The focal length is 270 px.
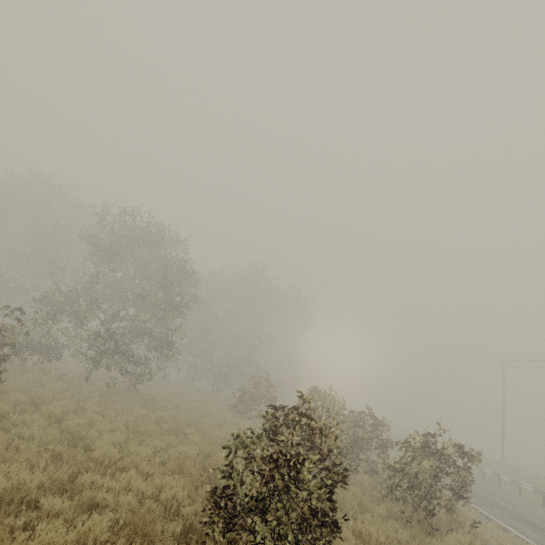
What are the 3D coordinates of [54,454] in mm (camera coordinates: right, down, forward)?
(-5573, 4639, 6953)

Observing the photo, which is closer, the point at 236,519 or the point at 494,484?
the point at 236,519

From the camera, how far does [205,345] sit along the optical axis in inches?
1287

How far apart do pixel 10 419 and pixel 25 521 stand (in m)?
5.19

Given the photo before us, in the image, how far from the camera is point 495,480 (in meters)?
23.8

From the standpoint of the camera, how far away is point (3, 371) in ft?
32.6

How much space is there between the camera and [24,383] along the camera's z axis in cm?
1240

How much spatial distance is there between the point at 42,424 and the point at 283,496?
321 inches

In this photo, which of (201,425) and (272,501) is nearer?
(272,501)

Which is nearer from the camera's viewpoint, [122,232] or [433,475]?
[433,475]

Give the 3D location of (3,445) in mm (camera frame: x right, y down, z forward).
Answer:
(-6100, 3935, 6188)

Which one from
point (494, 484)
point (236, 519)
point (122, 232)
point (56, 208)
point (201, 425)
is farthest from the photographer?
point (56, 208)

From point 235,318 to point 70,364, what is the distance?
1764 cm

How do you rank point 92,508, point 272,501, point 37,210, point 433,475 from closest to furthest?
1. point 272,501
2. point 92,508
3. point 433,475
4. point 37,210

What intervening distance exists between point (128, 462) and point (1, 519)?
2.97 m

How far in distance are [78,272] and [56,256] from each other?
5.13 m

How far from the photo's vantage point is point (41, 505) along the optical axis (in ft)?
15.5

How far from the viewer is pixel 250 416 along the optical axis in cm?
2075

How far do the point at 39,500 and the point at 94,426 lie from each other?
536 cm

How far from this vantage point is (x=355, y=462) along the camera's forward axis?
13.7m

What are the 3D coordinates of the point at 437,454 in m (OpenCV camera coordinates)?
(5.46, 6.03, 9.03)

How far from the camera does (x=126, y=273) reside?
72.0ft

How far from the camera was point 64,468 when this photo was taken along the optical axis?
5.45 metres
